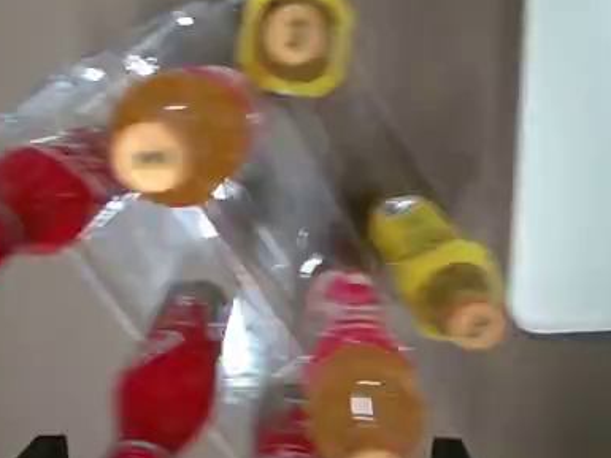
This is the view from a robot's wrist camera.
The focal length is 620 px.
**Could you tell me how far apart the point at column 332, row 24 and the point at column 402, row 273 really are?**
17.7 centimetres

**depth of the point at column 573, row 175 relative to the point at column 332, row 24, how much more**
20.7 centimetres

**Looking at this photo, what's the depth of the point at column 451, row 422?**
60.5 centimetres

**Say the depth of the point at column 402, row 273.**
43.0 centimetres

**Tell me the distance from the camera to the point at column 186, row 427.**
30.2 centimetres

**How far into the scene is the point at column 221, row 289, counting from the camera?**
56.5 centimetres

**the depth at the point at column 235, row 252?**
55.8 centimetres

